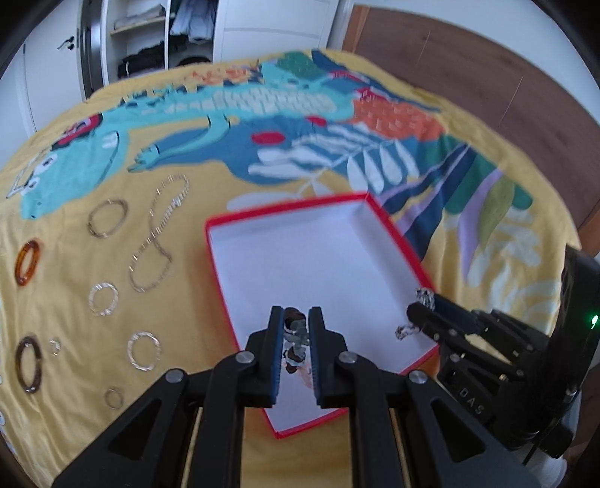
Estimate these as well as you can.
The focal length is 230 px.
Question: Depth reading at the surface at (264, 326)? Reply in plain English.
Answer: The depth is 20.7 centimeters.

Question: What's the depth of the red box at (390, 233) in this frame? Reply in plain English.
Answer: Roughly 26.2 centimeters.

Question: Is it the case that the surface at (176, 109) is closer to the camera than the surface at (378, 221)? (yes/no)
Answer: No.

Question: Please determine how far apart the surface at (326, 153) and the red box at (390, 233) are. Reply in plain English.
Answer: Just about 19.3 centimeters.

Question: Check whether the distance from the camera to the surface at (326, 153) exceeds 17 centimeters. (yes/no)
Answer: Yes.

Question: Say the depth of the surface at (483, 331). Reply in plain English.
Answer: Estimated at 13.1 centimeters.

